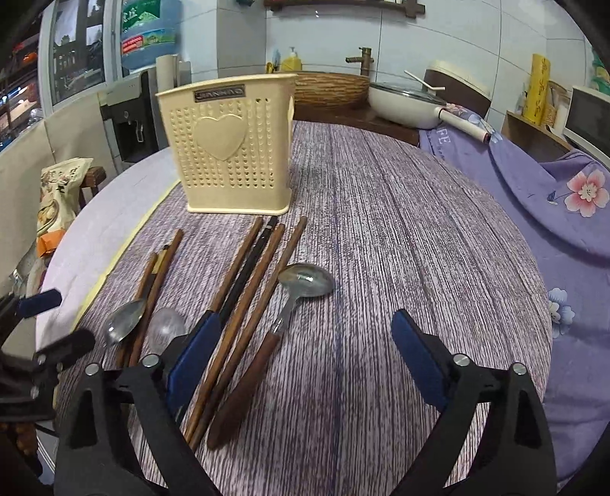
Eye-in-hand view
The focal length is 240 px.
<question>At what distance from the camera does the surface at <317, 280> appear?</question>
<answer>19.0 centimeters.</answer>
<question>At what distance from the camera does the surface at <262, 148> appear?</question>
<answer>21.6 centimeters.</answer>
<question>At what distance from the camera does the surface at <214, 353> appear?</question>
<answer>15.0 centimeters.</answer>
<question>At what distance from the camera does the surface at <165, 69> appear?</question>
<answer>55.6 centimeters.</answer>
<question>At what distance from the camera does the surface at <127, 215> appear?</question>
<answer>27.0 centimeters.</answer>
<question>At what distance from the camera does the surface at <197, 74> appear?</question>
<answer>74.4 centimeters.</answer>
